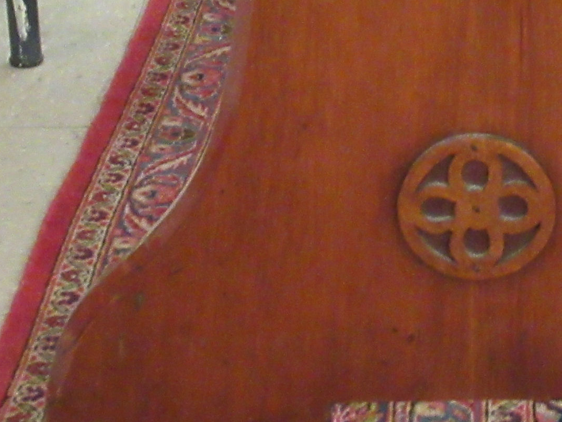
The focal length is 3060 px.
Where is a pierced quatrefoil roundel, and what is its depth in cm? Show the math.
Location: (476, 206)
Endpoints: (399, 199), (555, 215)
Size in the image = sqrt((555 - 399)^2 + (215 - 199)^2) = 157 px
Real size ≈ 8.5 cm
Depth = focal length * real size / size in the image = 3060 * 8.5 / 157 = 165.7 cm
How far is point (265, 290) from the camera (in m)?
1.674
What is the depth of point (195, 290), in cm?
166.8
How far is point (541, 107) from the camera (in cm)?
165.8
